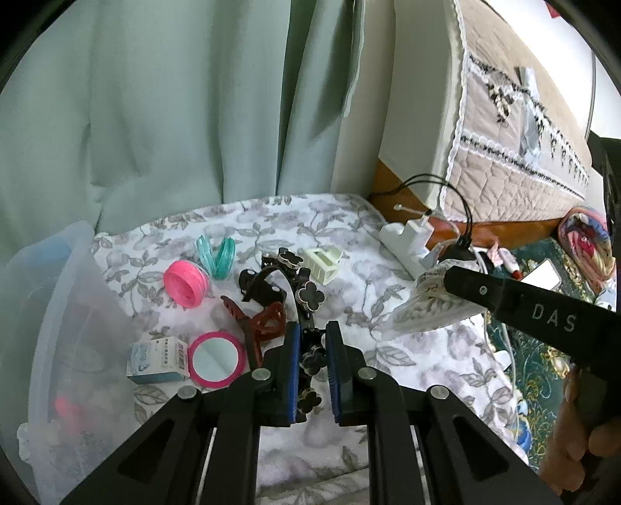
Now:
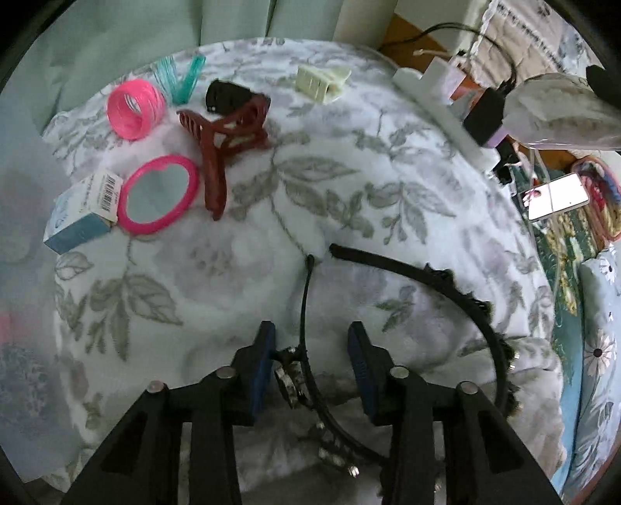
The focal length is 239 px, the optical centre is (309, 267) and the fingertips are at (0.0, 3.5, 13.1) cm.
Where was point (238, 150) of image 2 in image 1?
[269, 337]
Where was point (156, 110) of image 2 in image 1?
[204, 290]
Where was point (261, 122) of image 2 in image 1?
[282, 316]
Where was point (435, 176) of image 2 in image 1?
[404, 334]
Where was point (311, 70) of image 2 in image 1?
[314, 258]
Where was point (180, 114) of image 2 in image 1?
[223, 300]
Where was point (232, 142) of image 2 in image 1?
[263, 330]
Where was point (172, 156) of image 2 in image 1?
[222, 332]
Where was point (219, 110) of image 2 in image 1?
[250, 296]
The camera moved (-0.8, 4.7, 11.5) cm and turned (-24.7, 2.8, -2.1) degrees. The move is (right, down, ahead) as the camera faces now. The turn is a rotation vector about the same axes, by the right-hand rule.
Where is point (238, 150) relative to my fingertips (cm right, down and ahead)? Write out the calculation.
Match in image 1: (269, 337)
Lens distortion: too large to triangulate
Depth by eye ≈ 15.5 cm
Right of the camera ≈ -5.2 cm
Down from the camera ≈ -8.6 cm
From the fingertips = (right, down, depth) − fingertips = (-5.2, -8.6, 15.5) − (0.0, 3.5, 13.1) = (-5.2, -12.1, 2.4) cm
Between the fingers? no
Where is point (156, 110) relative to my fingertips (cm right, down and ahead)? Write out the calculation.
Match in image 1: (204, 290)
Lens distortion: too large to triangulate
Depth by eye ≈ 14.9 cm
Right of the camera ≈ -13.9 cm
Down from the camera ≈ -14.4 cm
From the fingertips = (right, down, depth) − fingertips = (-13.9, -14.4, 14.9) − (0.0, 3.5, 13.1) = (-13.9, -17.9, 1.8) cm
Between the fingers? no
